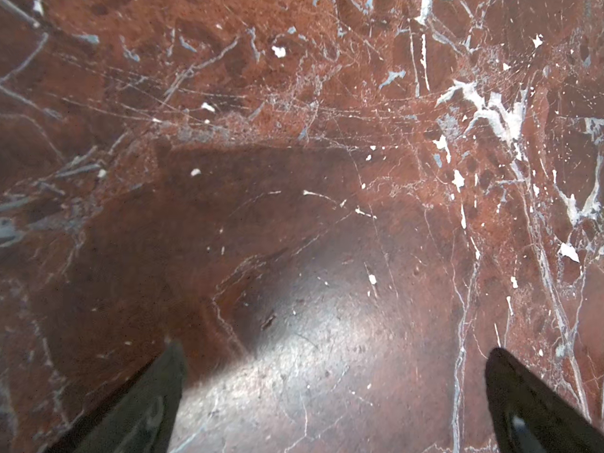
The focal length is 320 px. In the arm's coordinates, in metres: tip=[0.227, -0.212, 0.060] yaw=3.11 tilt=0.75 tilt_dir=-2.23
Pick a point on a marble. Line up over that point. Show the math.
Marble: pixel (289, 137)
Where the gripper would land: (276, 322)
Gap right in the image ≈ 0.004 m
Gap up in the image ≈ 0.077 m
Image right, in the arm's axes = (cos(yaw), sin(yaw)) = (cos(3.11), sin(3.11)) = (-1.000, 0.032)
Image up, in the arm's axes = (-sin(yaw), cos(yaw)) = (-0.032, -1.000)
Move = gap right · image right + gap up · image up = 0.004 · (-1.000, 0.032) + 0.077 · (-0.032, -1.000) = (-0.006, -0.077) m
Goal = tip + move = (0.227, -0.212) + (-0.006, -0.077) = (0.221, -0.289) m
Distance to move = √((-0.006)² + (-0.077)²) = 0.077 m
Lined up to begin with (within 0.02 m)? 0.077 ≥ 0.02, so no
